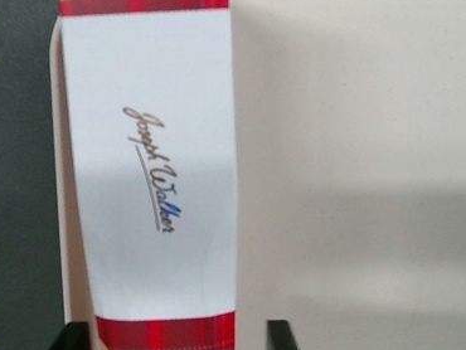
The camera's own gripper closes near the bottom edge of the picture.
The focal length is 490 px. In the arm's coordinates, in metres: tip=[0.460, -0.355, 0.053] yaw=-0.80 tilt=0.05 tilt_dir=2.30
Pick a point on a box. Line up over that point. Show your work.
Box: pixel (149, 186)
Spot straight below the gripper: (172, 335)
Offset right in the picture ≈ 0.001 m
Offset up in the picture ≈ 0.057 m
Picture right, in the arm's axes = (cos(yaw), sin(yaw)) = (cos(-0.80), sin(-0.80)) = (0.697, -0.717)
Picture up, in the arm's axes = (-sin(yaw), cos(yaw)) = (0.717, 0.697)
Move = offset right × picture right + offset up × picture up = 0.001 × (0.697, -0.717) + 0.057 × (0.717, 0.697) = (0.042, 0.039) m
Target = tip + move = (0.460, -0.355) + (0.042, 0.039) = (0.502, -0.316) m
Length of the move = √(0.042² + 0.039²) = 0.057 m
Lined up already (within 0.02 m)? 0.057 ≥ 0.02, so no
